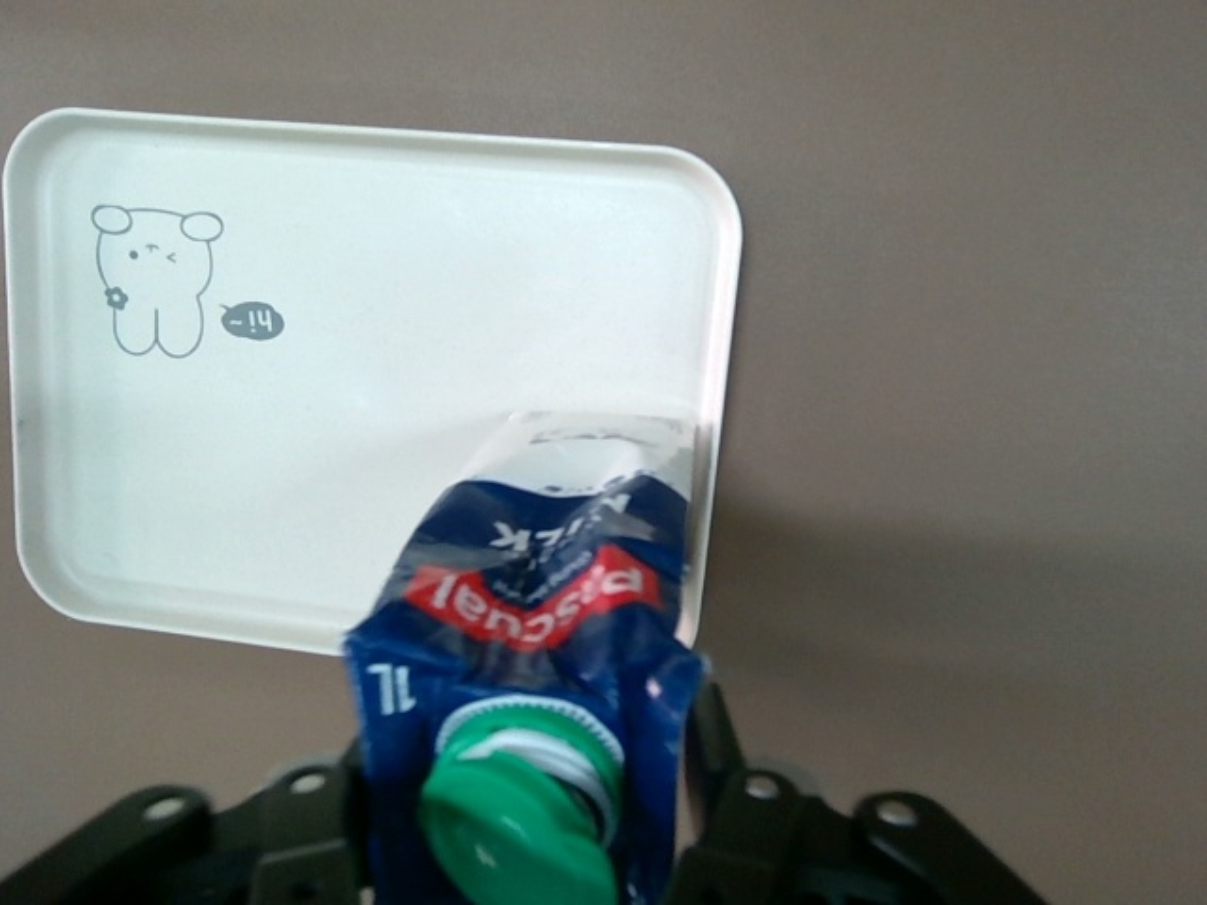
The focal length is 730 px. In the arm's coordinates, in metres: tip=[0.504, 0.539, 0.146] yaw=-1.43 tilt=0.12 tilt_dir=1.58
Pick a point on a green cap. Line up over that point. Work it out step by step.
Green cap: at (519, 824)
Where the gripper would land: (560, 721)
Offset right in the image: about 0.004 m
Offset up in the image: about 0.011 m (measured in the arm's xy plane; from this camera angle, the point appears below the landing spot)
Image right, in the arm's axes = (cos(yaw), sin(yaw)) = (cos(-1.43), sin(-1.43)) = (0.140, -0.990)
Image up, in the arm's axes = (-sin(yaw), cos(yaw)) = (0.990, 0.140)
Move = offset right * image right + offset up * image up = 0.004 * (0.140, -0.990) + 0.011 * (0.990, 0.140) = (0.011, -0.002) m
Goal = tip + move = (0.504, 0.539) + (0.011, -0.002) = (0.515, 0.537) m
Distance to move = sqrt(0.011^2 + (-0.002)^2) = 0.011 m
Lined up before the move (within 0.02 m)? 0.011 < 0.02, so yes
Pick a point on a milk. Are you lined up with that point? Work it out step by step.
Milk: at (530, 604)
Where the gripper would land: (560, 721)
Offset right in the image: about 0.000 m
Offset up in the image: about 0.034 m
Image right, in the arm's axes = (cos(yaw), sin(yaw)) = (cos(-1.43), sin(-1.43)) = (0.140, -0.990)
Image up, in the arm's axes = (-sin(yaw), cos(yaw)) = (0.990, 0.140)
Move = offset right * image right + offset up * image up = 0.000 * (0.140, -0.990) + 0.034 * (0.990, 0.140) = (0.034, 0.005) m
Goal = tip + move = (0.504, 0.539) + (0.034, 0.005) = (0.538, 0.544) m
Distance to move = sqrt(0.034^2 + 0.005^2) = 0.034 m
Lined up (within 0.02 m)? 0.034 >= 0.02, so no
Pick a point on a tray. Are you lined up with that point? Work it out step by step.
Tray: at (340, 417)
Where the gripper would land: (560, 721)
Offset right in the image: about -0.118 m
Offset up in the image: about 0.062 m
Image right, in the arm's axes = (cos(yaw), sin(yaw)) = (cos(-1.43), sin(-1.43)) = (0.140, -0.990)
Image up, in the arm's axes = (-sin(yaw), cos(yaw)) = (0.990, 0.140)
Move = offset right * image right + offset up * image up = -0.118 * (0.140, -0.990) + 0.062 * (0.990, 0.140) = (0.045, 0.126) m
Goal = tip + move = (0.504, 0.539) + (0.045, 0.126) = (0.549, 0.665) m
Distance to move = sqrt(0.045^2 + 0.126^2) = 0.134 m
Lined up (within 0.02 m)? 0.134 >= 0.02, so no
